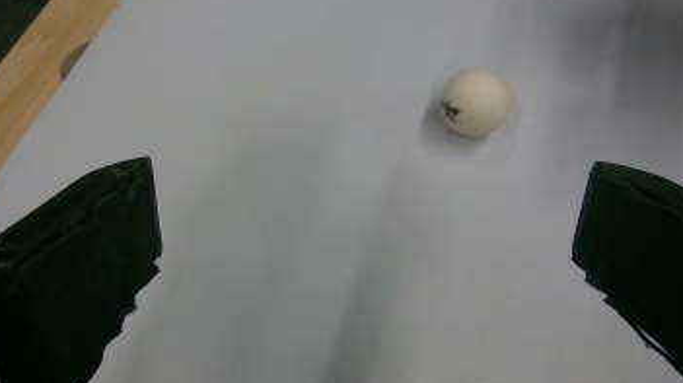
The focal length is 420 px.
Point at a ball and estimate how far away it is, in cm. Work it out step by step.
Location: (477, 102)
Edge pixels: (440, 103), (510, 103)
Size in pixels = 510 − 440 = 70 px
Actual size ≈ 3.9 cm
Distance = focal length × actual size / size in pixels = 420 × 3.9 / 70 = 23.4 cm
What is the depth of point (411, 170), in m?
0.259
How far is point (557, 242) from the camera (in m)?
0.230
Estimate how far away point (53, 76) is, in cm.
36.0
